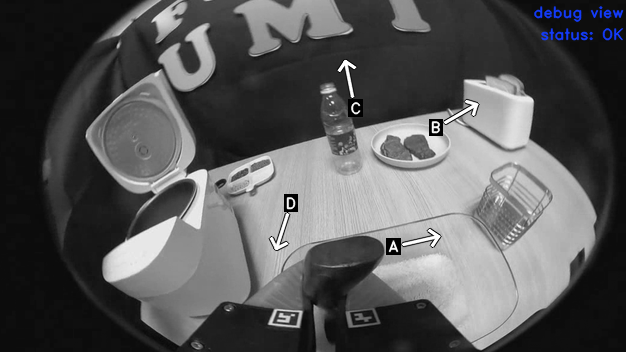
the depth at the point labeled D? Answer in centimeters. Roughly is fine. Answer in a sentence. The camera sees the point labeled D at a depth of 32 centimetres.
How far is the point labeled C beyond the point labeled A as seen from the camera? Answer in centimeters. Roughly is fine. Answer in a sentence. The point labeled C is farther from the camera than the point labeled A by 31 centimetres.
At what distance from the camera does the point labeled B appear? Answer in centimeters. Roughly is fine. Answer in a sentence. The scene depth at the point labeled B is 34 centimetres.
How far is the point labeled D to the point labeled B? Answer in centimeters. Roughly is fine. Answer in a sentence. Going straight from the point labeled D to the point labeled B covers 64 centimetres.
